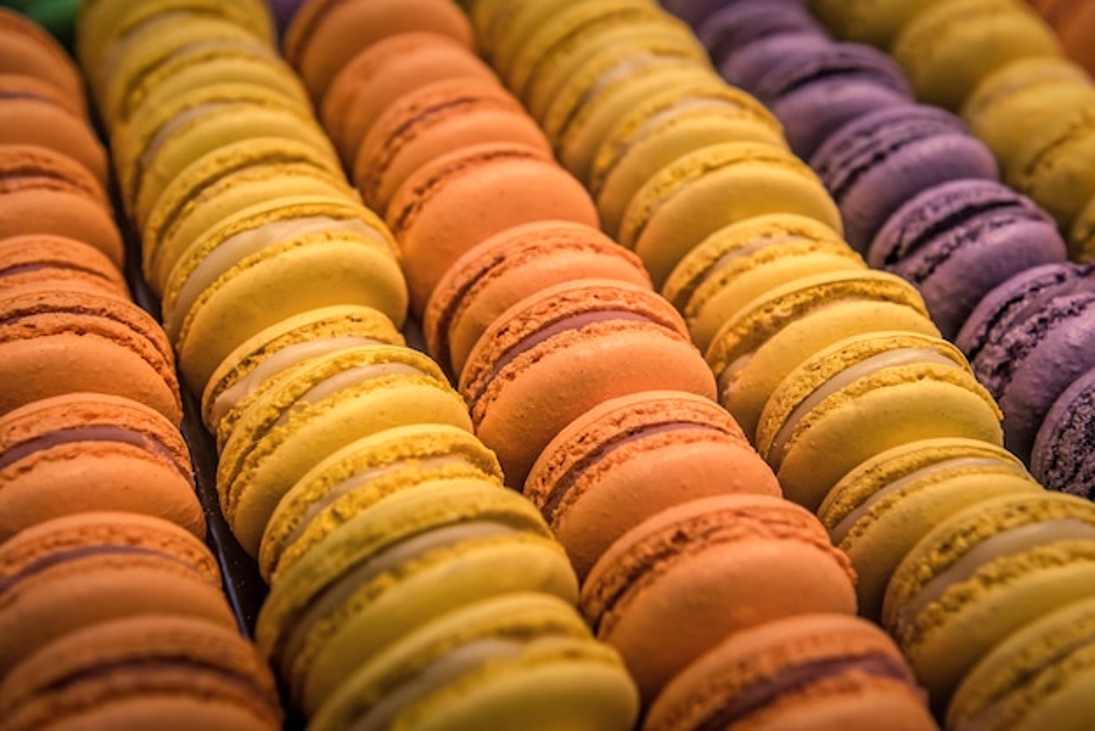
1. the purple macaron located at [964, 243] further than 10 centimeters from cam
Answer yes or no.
Yes
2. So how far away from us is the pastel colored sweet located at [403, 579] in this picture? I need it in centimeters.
27.3 centimeters
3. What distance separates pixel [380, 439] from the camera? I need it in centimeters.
29.7 centimeters
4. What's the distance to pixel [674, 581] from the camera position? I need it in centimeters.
28.0 centimeters
